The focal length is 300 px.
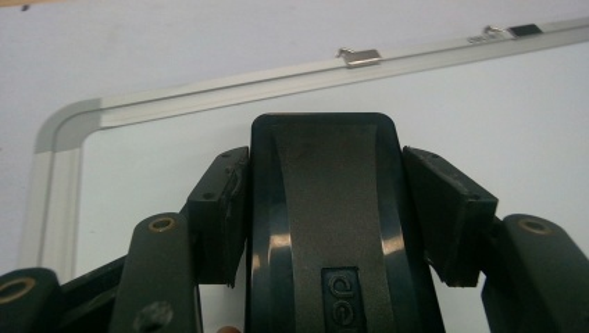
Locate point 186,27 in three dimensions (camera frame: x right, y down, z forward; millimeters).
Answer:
(-66, -86, 185)

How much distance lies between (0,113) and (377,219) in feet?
0.603

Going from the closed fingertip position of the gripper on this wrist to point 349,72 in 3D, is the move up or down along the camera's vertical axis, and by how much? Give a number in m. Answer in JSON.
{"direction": "up", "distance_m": 0.050}

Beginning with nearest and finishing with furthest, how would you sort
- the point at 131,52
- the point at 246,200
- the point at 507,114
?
the point at 246,200 < the point at 507,114 < the point at 131,52

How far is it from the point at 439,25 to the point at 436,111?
0.083m

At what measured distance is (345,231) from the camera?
0.253 ft

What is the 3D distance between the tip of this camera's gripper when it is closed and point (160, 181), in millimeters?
66

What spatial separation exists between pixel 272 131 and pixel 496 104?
127 mm

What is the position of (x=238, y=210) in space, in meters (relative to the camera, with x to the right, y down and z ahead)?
(-0.015, 0.012, 0.081)

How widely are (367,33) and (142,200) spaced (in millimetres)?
158

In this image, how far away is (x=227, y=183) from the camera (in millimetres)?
75

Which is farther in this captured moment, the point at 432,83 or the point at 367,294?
the point at 432,83

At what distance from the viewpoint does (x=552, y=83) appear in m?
0.163

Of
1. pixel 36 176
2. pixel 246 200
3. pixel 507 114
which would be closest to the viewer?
pixel 246 200

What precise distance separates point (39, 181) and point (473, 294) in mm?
165

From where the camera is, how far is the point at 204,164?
0.421 feet

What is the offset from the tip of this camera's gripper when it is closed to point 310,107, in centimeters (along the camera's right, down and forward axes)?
(-0.2, -3.0, 3.3)

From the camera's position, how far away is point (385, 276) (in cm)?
7.2

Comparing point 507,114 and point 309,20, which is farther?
point 309,20

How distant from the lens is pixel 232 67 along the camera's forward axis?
0.168m

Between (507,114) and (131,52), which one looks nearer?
(507,114)

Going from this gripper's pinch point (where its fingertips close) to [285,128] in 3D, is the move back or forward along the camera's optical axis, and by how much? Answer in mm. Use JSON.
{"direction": "back", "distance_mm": 18}

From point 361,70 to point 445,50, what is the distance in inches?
2.01

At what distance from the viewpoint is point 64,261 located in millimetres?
104

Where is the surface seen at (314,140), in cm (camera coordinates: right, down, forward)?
(0.6, -0.8, 9.1)

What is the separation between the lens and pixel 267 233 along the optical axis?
0.077m

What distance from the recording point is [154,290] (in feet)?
0.164
